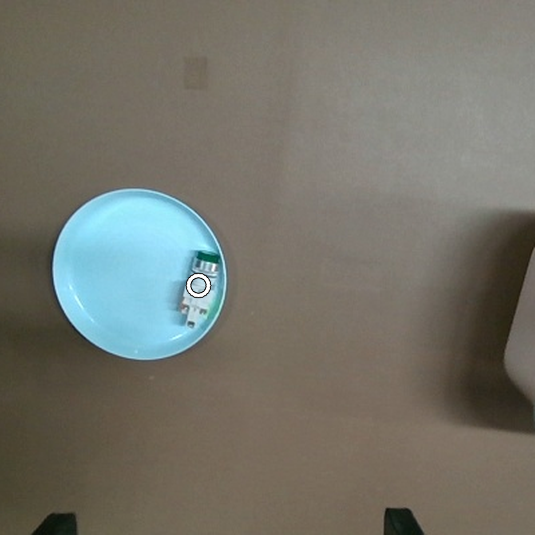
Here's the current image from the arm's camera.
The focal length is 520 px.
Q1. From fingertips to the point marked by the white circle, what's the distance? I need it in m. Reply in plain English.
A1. That's about 0.40 metres.

